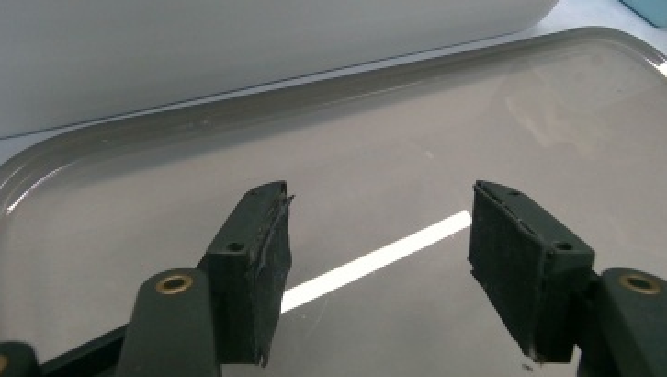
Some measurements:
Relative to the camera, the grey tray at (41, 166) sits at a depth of 123 mm.
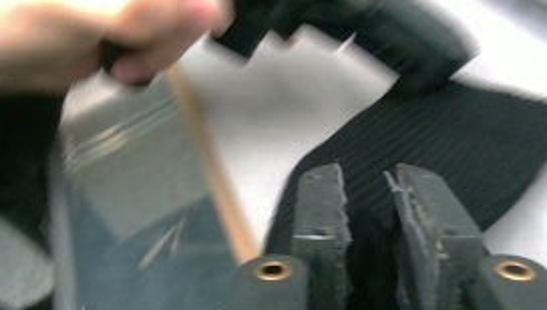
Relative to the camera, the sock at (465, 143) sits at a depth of 149 mm.
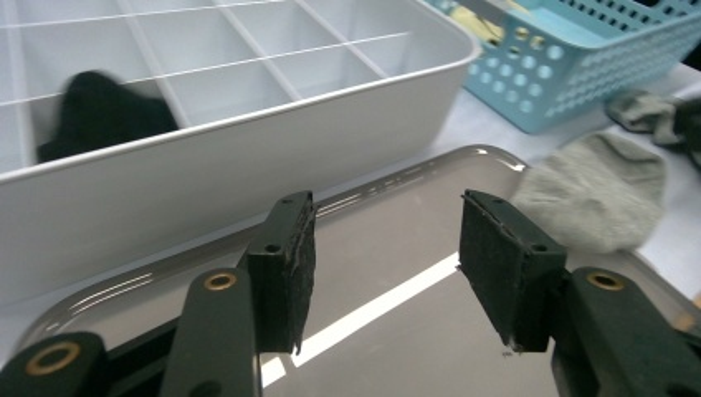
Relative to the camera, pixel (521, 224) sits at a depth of 80 mm.
